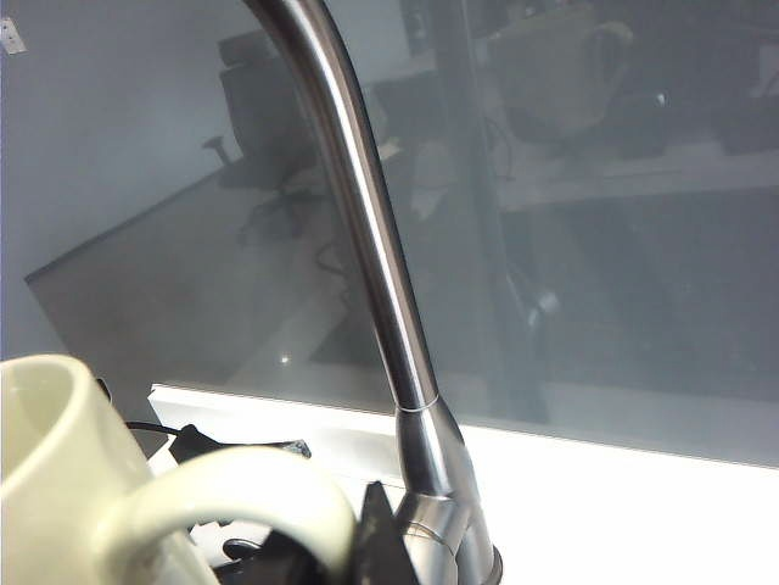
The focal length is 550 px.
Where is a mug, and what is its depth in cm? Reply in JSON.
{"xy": [558, 78], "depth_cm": 25.4}
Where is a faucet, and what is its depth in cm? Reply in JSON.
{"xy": [440, 514], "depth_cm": 29.1}
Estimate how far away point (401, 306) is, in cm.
26.5
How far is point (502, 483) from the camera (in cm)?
37.8
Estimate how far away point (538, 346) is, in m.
0.333
